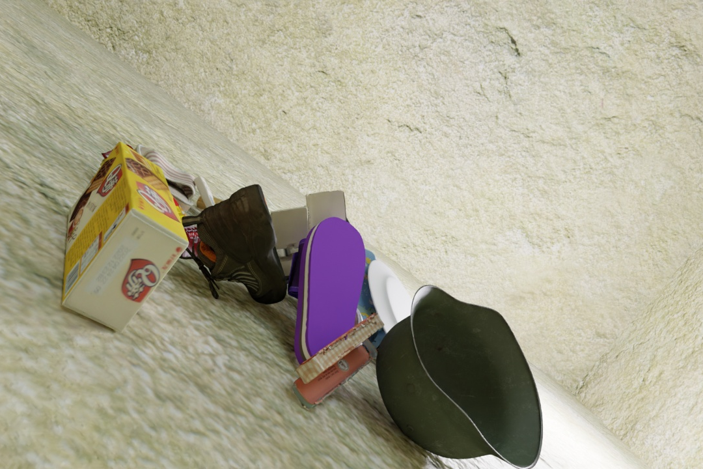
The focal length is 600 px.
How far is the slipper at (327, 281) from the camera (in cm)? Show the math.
Opposite edges: (330, 217), (303, 362)
Physical size across the line of sight ≈ 21.4 cm
Size in the image = √((330 − 303)² + (362 − 217)²) = 147 px
Distance = focal length × physical size ÷ size in the image = 600 × 21.4 ÷ 147 = 87.3 cm
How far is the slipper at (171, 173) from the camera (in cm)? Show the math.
Opposite edges: (139, 144), (190, 208)
Physical size across the line of sight ≈ 15.6 cm
Size in the image = √((190 − 139)² + (208 − 144)²) = 82 px
Distance = focal length × physical size ÷ size in the image = 600 × 15.6 ÷ 82 = 114.1 cm
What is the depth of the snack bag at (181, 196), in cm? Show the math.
Opposite edges: (137, 145), (195, 251)
Physical size across the line of sight ≈ 18.6 cm
Size in the image = √((195 − 137)² + (251 − 145)²) = 121 px
Distance = focal length × physical size ÷ size in the image = 600 × 18.6 ÷ 121 = 92.2 cm
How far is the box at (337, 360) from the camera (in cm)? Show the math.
Opposite edges: (295, 395), (383, 324)
Physical size across the line of sight ≈ 13.9 cm
Size in the image = √((383 − 295)² + (395 − 324)²) = 113 px
Distance = focal length × physical size ÷ size in the image = 600 × 13.9 ÷ 113 = 73.8 cm
